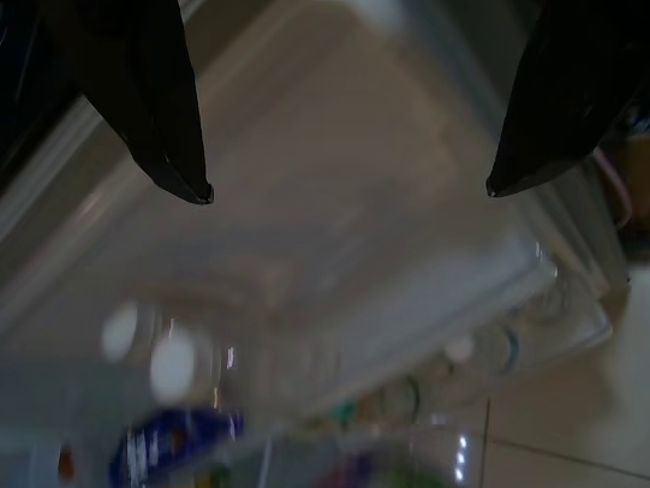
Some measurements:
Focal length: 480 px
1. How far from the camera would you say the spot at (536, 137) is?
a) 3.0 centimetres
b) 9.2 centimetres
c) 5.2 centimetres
b) 9.2 centimetres
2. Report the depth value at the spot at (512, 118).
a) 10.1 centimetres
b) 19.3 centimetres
a) 10.1 centimetres
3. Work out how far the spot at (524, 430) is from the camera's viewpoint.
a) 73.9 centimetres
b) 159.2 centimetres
a) 73.9 centimetres
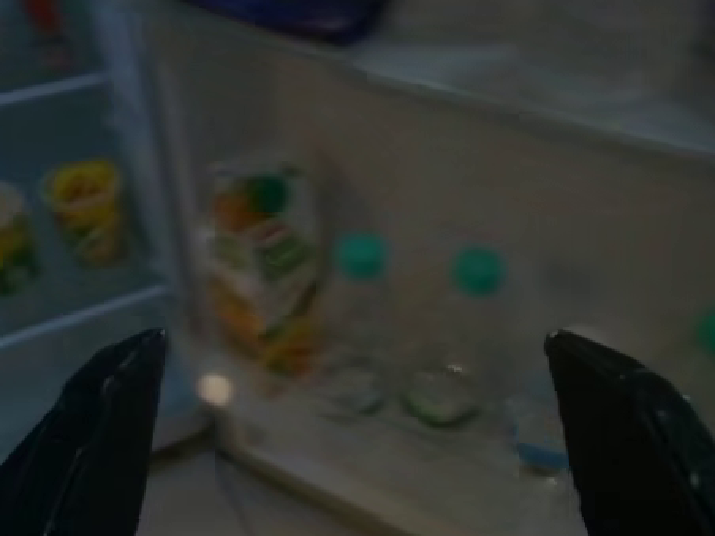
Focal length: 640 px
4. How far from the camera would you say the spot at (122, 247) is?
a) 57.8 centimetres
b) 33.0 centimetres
a) 57.8 centimetres
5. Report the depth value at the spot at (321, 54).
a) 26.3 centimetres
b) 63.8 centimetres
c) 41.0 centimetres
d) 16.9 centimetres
a) 26.3 centimetres
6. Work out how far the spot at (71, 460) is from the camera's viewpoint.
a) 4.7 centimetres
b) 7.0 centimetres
b) 7.0 centimetres
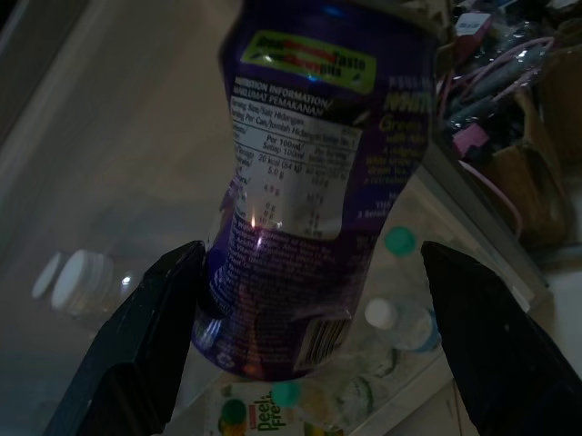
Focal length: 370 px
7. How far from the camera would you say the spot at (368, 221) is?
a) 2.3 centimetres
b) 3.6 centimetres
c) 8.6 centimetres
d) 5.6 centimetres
c) 8.6 centimetres
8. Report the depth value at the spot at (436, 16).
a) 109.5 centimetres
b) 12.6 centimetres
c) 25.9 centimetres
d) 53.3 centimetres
d) 53.3 centimetres
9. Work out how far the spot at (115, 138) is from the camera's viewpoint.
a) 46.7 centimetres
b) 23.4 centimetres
b) 23.4 centimetres
